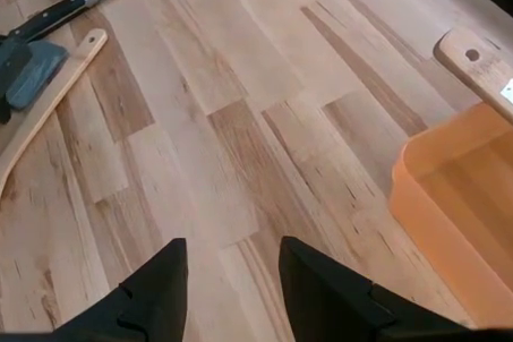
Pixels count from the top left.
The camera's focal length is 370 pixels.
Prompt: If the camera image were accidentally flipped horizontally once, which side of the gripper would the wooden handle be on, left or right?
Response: Left.

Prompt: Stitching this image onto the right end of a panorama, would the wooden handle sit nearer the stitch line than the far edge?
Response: No.

